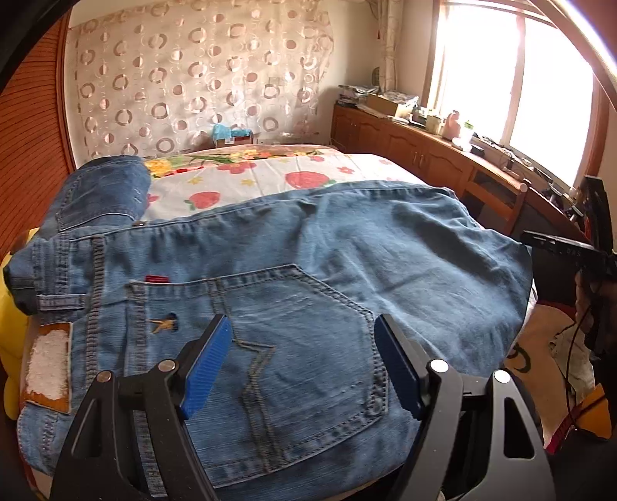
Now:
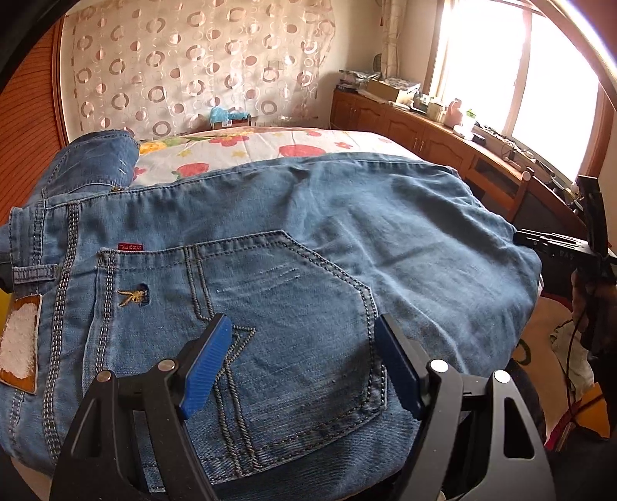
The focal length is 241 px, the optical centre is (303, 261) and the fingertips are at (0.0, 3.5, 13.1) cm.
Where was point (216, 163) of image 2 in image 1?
[227, 191]
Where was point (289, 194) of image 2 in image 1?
[299, 228]
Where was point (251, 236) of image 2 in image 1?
[267, 269]
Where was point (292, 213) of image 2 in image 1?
[302, 247]
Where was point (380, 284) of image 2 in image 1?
[381, 308]
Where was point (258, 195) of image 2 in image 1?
[271, 230]
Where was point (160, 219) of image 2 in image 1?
[181, 253]
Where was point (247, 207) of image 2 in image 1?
[262, 242]
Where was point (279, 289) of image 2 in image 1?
[294, 314]
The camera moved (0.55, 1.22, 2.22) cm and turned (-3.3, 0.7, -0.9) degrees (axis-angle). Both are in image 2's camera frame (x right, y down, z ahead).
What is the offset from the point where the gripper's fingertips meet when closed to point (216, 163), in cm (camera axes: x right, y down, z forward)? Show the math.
In image 1: (227, 191)
Lens distortion: too large to triangulate
Estimated depth ≈ 26.6 cm
Right of the camera ≈ -10.7 cm
Down from the camera ≈ -12.1 cm
From the fingertips = (right, down, depth) - fingertips = (-10.7, -12.1, 26.6) - (0.0, 3.5, 13.1) = (-10.7, -15.6, 13.5) cm
Is that point where the fingertips would close? no
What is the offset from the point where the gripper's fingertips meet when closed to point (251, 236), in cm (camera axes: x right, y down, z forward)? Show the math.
In image 1: (267, 269)
Lens distortion: small
With the camera's turn undone = (267, 269) rotated by (3.3, -0.7, 0.9) degrees = (264, 255)
Shift in y = 255 - 236 = 19 px
Pixels from centre = 255 - 261 = -6 px
Depth = (focal length × move down - pixels from centre × move ahead) / shift = (241 × 1.22 - (-6) × 2.22) / 19 = (294.02 - (-13.32)) / 19 = 307.34 / 19 = 16.2 cm
Right of the camera = (x - centre x) × depth / focal length = (251 - 303) × 16.2 / 241 = -3.5 cm
Down from the camera = (y - centre y) × depth / focal length = (236 - 261) × 16.2 / 241 = -1.7 cm
From the fingertips = (right, down, depth) - fingertips = (-3.5, -1.7, 16.2) - (0.0, 3.5, 13.1) = (-3.5, -5.2, 3.1) cm
Is that point where the fingertips would close? no
